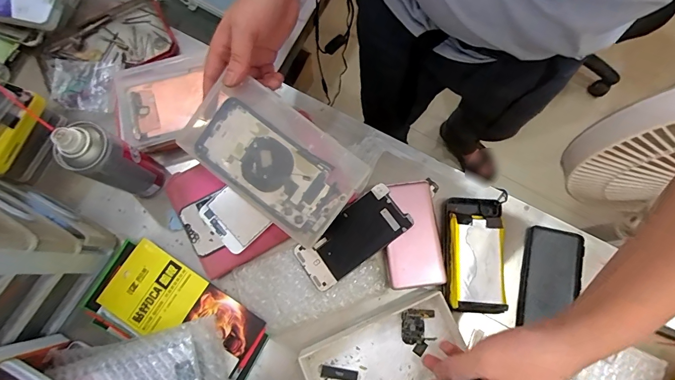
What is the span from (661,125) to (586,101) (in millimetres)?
1100

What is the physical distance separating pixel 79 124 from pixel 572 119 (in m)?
1.470

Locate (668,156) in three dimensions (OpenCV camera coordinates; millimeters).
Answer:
(367, -37, 395)

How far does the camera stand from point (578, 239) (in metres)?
0.448

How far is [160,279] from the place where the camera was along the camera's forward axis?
433 mm

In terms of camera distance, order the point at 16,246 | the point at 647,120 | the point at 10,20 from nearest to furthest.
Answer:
the point at 16,246 → the point at 647,120 → the point at 10,20

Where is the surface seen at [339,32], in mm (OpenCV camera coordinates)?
(6, -390, 886)

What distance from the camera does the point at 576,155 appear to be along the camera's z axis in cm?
46.1

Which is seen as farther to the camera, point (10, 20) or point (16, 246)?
point (10, 20)

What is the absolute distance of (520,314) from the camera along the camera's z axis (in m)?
0.434

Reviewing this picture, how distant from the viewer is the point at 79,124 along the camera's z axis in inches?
13.81

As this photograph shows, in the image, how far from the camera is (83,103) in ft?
1.541

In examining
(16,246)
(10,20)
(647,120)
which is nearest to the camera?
(16,246)

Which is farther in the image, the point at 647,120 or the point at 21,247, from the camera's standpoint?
the point at 647,120

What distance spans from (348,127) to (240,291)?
10.00 inches

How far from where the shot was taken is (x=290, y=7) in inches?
14.86

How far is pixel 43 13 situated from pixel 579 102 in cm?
150.4

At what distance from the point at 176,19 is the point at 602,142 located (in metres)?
0.604

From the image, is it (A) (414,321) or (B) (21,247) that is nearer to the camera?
(B) (21,247)

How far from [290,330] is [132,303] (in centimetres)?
19.1

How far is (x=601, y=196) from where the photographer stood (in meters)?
0.500

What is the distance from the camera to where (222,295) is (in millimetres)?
432

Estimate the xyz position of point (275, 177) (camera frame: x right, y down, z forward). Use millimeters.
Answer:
(-66, -13, 376)
